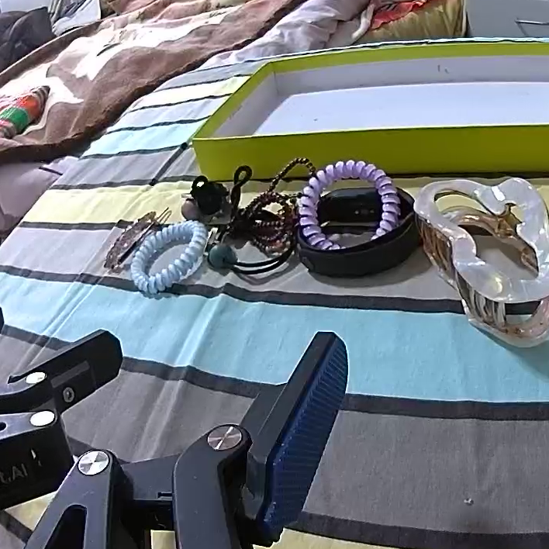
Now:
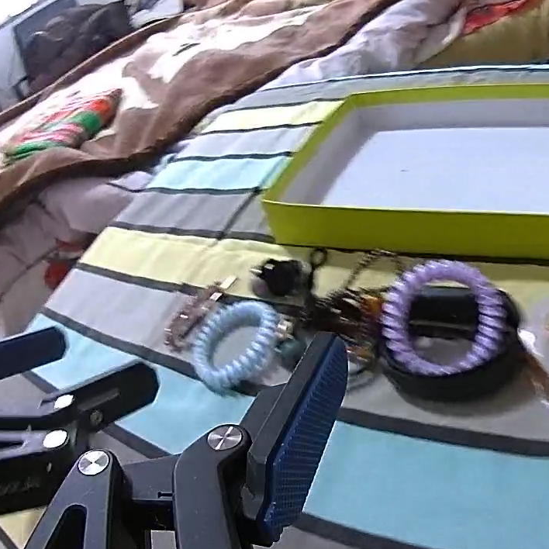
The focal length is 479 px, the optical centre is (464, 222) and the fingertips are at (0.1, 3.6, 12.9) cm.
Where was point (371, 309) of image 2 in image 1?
[287, 214]
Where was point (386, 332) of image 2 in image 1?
[300, 222]
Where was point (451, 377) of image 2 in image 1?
[356, 250]
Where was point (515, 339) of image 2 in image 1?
[409, 216]
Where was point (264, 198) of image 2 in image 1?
[193, 141]
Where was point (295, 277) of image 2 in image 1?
[223, 197]
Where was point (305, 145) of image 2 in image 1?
[229, 99]
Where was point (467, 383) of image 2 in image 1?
[371, 258]
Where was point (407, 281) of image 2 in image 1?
[317, 177]
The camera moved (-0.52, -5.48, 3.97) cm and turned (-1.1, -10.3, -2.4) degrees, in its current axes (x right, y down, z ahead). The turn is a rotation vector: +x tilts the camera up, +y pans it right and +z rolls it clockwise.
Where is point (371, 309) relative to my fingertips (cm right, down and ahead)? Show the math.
In image 1: (287, 214)
Lens distortion: small
Without the rotation = (287, 214) rotated by (1.1, 10.3, 2.4) degrees = (380, 200)
Parallax in y = 200 - 309 = -109 px
Pixels from centre = 200 - 222 = -22 px
Depth = (focal length * move down - pixels from centre * move ahead) / parallax = (479 * (-5.48) - (-22) * 3.97) / (-109) = (-2624.92 - (-87.34)) / (-109) = -2537.58 / (-109) = 23.3 cm
Right of the camera = (x - centre x) * depth / focal length = (371 - 464) * 23.3 / 479 = -4.5 cm
Down from the camera = (y - centre y) * depth / focal length = (309 - 222) * 23.3 / 479 = 4.2 cm
From the fingertips = (right, down, depth) - fingertips = (-4.5, 4.2, 23.3) - (0.1, 3.6, 12.9) = (-4.6, 0.6, 10.4) cm
Between the fingers? no
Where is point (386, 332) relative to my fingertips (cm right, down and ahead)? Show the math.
In image 1: (300, 222)
Lens distortion: small
Without the rotation = (300, 222) rotated by (1.1, 10.3, 2.4) degrees = (392, 208)
Parallax in y = 208 - 332 = -124 px
Pixels from centre = 208 - 222 = -14 px
Depth = (focal length * move down - pixels from centre * move ahead) / parallax = (479 * (-5.48) - (-14) * 3.97) / (-124) = (-2624.92 - (-55.58)) / (-124) = -2569.34 / (-124) = 20.7 cm
Right of the camera: about -3.5 cm
Down from the camera: about 4.8 cm
From the fingertips = (right, down, depth) - fingertips = (-3.5, 4.8, 20.7) - (0.1, 3.6, 12.9) = (-3.6, 1.2, 7.8) cm
Between the fingers? no
